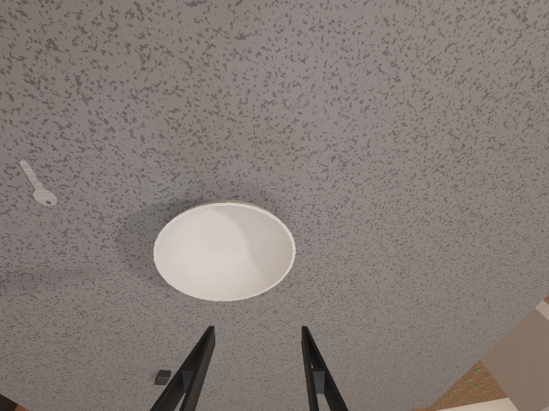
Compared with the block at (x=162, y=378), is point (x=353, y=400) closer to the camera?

no

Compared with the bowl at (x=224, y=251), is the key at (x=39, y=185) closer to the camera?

yes

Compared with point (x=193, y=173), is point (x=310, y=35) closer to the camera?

yes

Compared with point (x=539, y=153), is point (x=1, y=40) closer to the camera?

yes

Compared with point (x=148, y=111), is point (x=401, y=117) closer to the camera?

no

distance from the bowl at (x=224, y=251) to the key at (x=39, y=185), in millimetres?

About 183 mm, straight-line.

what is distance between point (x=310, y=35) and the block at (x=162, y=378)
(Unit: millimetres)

I'd say 556 mm.

